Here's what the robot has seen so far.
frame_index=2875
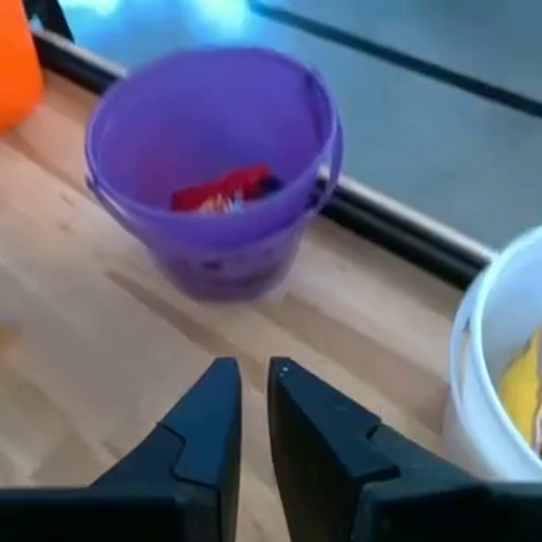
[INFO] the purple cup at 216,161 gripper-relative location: 0.6 cm left, 0.7 cm up, 31.3 cm forward.
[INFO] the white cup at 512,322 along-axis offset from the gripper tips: 15.2 cm.
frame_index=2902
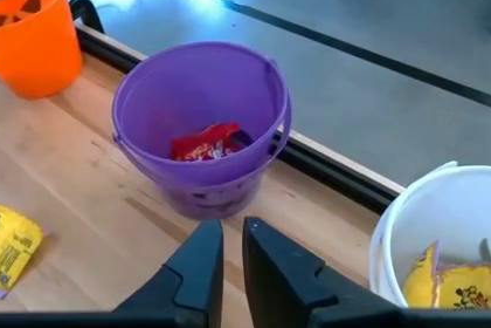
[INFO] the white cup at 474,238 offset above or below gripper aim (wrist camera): 9.9 cm down.
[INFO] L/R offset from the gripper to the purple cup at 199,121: 1.2 cm left.
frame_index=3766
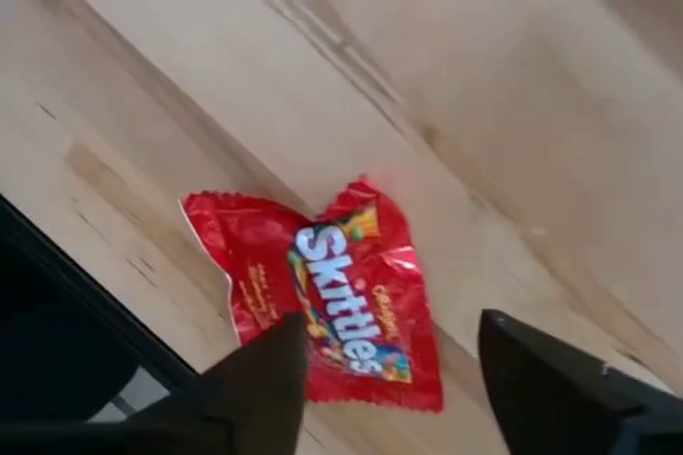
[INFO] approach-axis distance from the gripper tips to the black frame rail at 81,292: 7.6 cm.
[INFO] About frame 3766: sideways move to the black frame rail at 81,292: 12.8 cm left.
